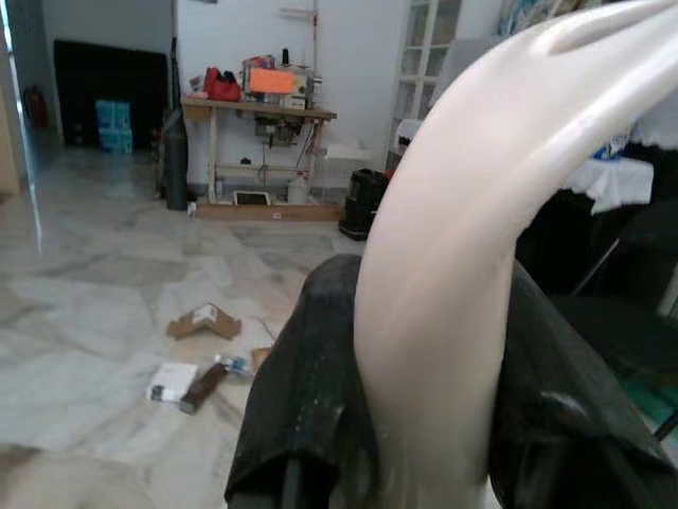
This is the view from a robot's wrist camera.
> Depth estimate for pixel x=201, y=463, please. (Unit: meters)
1.032 meters
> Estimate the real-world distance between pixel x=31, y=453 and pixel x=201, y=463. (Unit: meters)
0.395 meters
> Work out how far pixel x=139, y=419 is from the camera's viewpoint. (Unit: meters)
1.134 meters
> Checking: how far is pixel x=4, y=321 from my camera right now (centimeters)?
144.1 centimeters
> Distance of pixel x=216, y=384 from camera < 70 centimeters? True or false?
false
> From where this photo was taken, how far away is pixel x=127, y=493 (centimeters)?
94.5 centimeters
